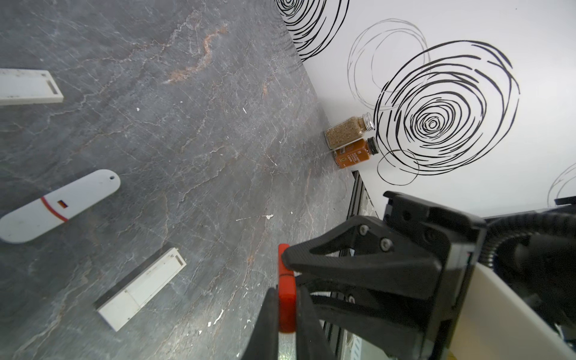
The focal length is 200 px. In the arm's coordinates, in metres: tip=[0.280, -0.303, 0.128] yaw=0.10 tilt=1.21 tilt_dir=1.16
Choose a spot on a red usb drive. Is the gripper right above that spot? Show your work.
Red usb drive: pixel (286, 311)
Where the gripper would land: (165, 295)
Offset right in the picture ≈ -0.007 m (measured in the arm's xy plane; from this camera angle, the point appears right of the landing spot)
Offset up in the picture ≈ -0.005 m
Picture right, in the arm's axes = (cos(yaw), sin(yaw)) = (cos(0.10), sin(0.10)) = (0.995, 0.100)
Picture up, in the arm's axes = (-sin(yaw), cos(yaw)) = (-0.100, 0.995)
Move = offset right × picture right + offset up × picture up = -0.007 × (0.995, 0.100) + (-0.005) × (-0.100, 0.995) = (-0.006, -0.006) m
Goal = tip + move = (0.280, -0.303) + (-0.006, -0.006) = (0.274, -0.309) m
Length of the move = √((-0.006)² + (-0.006)²) = 0.008 m
Lined up (within 0.02 m)? 0.008 < 0.02, so yes
